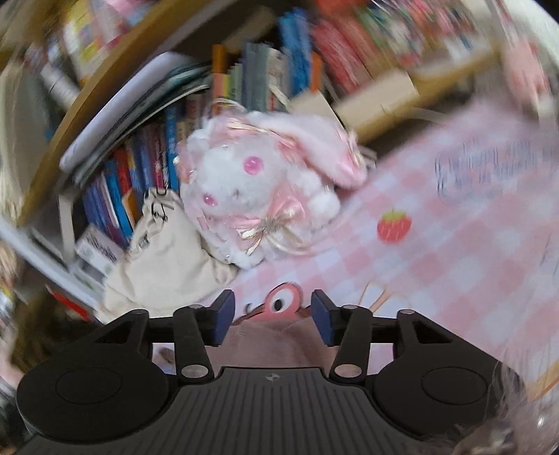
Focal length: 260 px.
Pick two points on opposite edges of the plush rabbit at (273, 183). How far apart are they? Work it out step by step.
True size ≈ 16.2 cm
Opposite edges: (255, 112), (292, 254)
Size in the image = √((292 - 255)² + (254 - 112)²) = 147 px
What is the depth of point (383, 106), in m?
0.295
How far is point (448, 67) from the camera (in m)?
0.261
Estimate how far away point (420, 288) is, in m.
0.184
